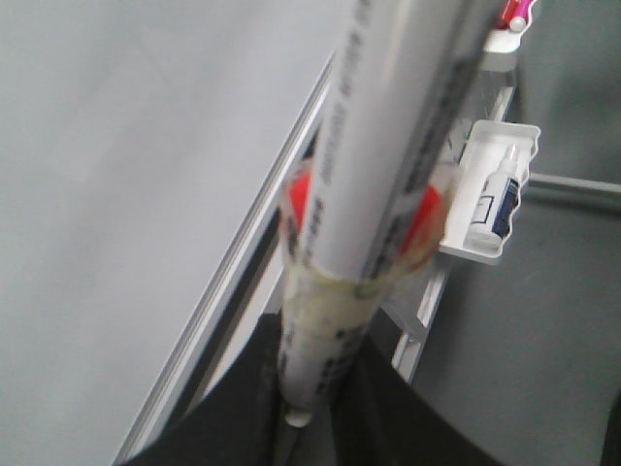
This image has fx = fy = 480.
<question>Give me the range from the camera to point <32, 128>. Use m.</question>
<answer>It's roughly 0.175 m from the lens.</answer>
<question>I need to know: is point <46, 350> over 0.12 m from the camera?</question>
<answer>Yep</answer>
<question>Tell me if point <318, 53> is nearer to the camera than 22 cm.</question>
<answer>Nope</answer>
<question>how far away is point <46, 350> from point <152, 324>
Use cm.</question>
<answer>Somewhere around 5.3 cm.</answer>
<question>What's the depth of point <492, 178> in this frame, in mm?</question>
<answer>613 mm from the camera.</answer>
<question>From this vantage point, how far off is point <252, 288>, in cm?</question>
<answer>That's 31.0 cm.</answer>
